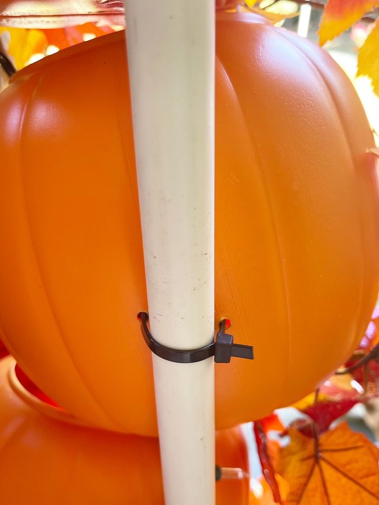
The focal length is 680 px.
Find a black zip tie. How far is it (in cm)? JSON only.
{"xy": [201, 353], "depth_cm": 22.8}
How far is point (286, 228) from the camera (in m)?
0.243
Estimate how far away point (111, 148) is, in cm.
23.8
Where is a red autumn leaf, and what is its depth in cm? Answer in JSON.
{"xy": [328, 404], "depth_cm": 34.2}
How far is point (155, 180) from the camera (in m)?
0.210
